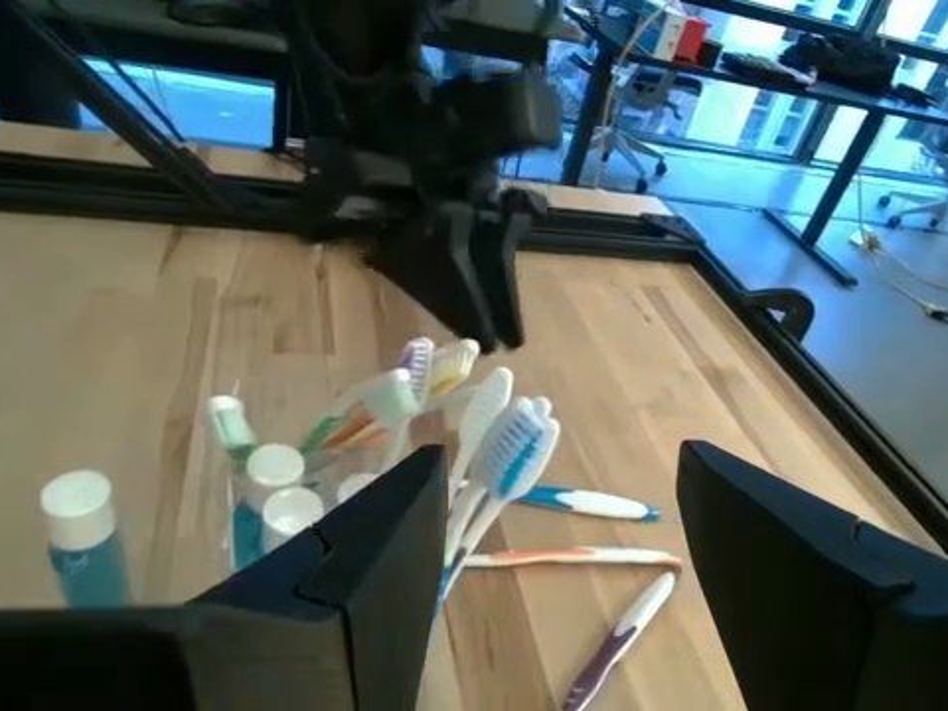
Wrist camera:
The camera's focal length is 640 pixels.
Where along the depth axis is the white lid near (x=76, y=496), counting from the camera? about 23.2 cm
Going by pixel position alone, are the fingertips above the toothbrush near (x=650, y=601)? yes
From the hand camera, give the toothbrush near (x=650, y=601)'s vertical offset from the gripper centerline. down: 19.7 cm
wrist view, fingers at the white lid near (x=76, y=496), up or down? down
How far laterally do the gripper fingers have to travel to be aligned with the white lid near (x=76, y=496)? left: 17.1 cm
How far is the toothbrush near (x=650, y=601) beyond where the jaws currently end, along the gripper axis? about 18.8 cm
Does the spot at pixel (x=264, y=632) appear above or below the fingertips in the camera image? below
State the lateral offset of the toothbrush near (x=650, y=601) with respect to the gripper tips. right: 6.6 cm
